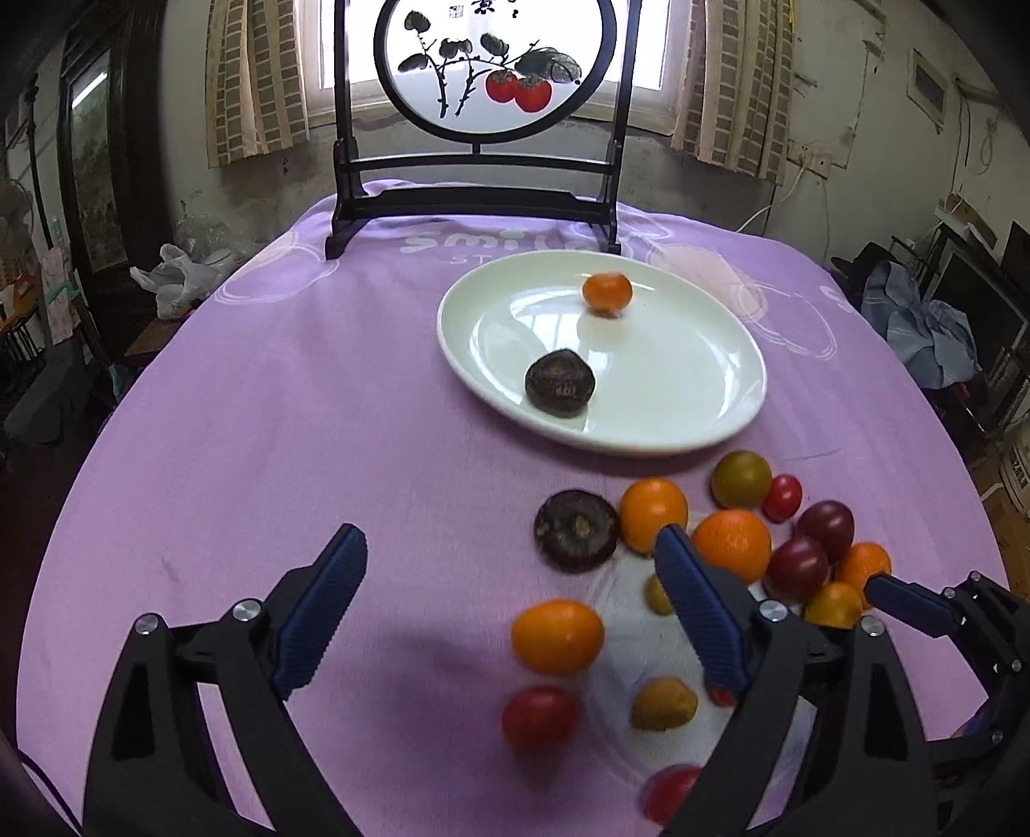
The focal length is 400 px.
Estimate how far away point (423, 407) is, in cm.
25.5
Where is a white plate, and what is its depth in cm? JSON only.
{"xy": [677, 367], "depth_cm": 29.3}
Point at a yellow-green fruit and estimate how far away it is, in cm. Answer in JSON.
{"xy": [741, 478], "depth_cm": 19.8}
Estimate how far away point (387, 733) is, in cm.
12.8
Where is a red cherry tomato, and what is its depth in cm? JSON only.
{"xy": [541, 716], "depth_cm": 12.0}
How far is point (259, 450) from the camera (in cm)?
22.1
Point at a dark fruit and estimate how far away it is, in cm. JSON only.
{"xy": [577, 524], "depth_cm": 18.7}
